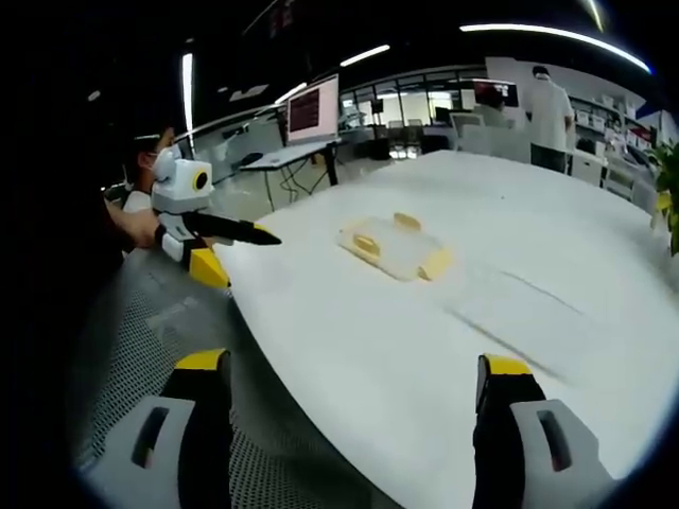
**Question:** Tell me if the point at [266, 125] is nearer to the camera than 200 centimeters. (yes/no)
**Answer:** no

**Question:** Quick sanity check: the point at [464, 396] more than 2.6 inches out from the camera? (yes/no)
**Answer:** yes

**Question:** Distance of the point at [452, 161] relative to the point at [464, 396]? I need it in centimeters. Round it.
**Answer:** 93 centimeters

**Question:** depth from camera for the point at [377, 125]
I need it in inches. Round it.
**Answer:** 184 inches

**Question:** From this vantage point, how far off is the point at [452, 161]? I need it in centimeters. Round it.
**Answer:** 82 centimeters

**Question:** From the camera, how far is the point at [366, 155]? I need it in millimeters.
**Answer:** 4893 millimeters

